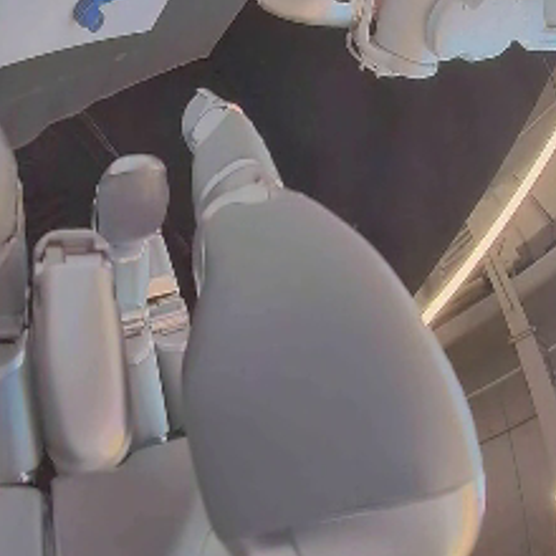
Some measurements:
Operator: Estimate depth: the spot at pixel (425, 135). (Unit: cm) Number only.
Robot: 110.8
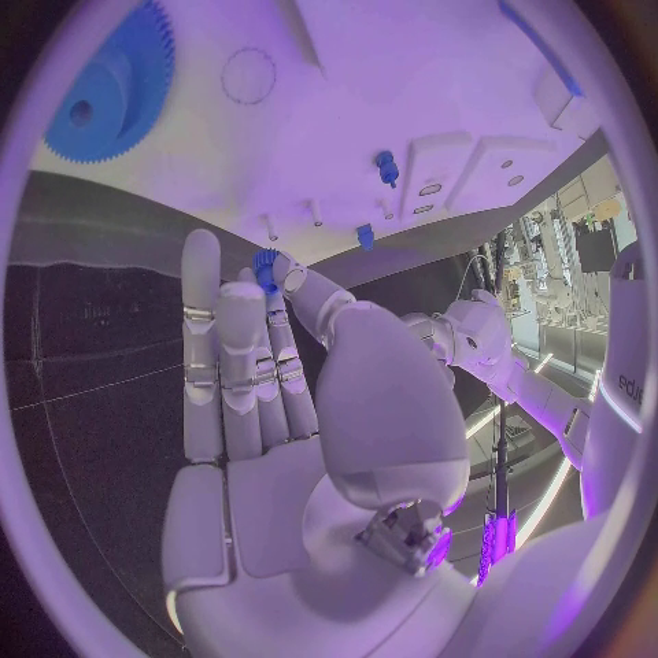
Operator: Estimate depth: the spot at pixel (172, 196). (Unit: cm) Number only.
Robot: 8.4
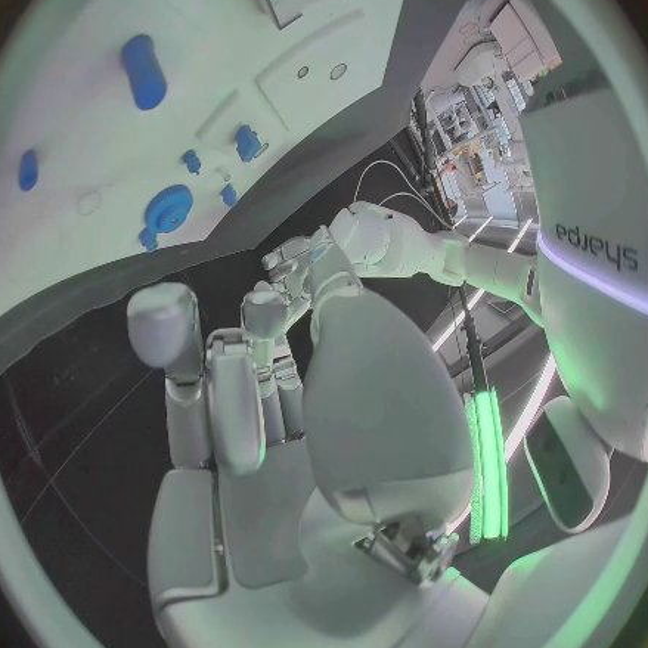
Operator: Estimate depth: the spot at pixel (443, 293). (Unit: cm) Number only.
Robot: 138.9
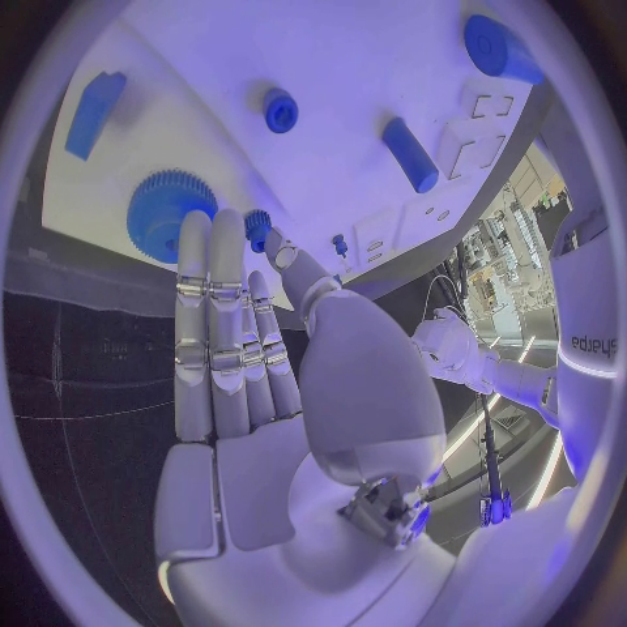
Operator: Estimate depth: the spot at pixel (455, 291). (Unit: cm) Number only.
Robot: 62.4
